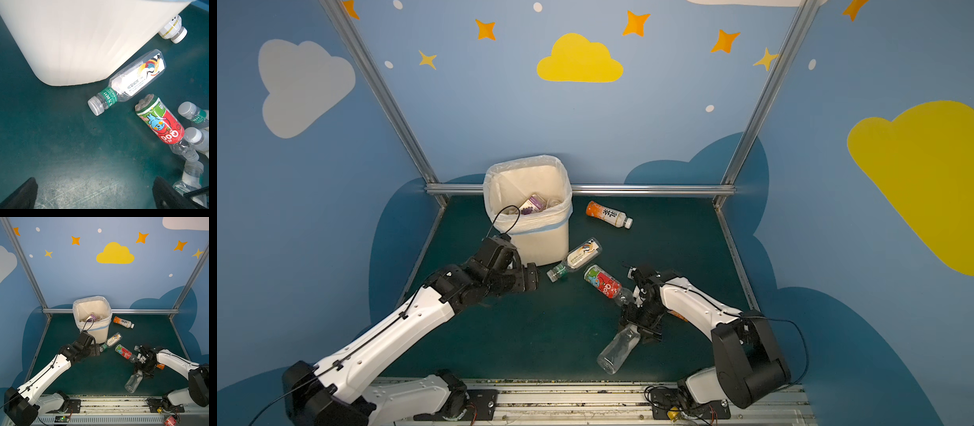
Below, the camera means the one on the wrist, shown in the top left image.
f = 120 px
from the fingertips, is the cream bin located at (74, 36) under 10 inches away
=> Yes.
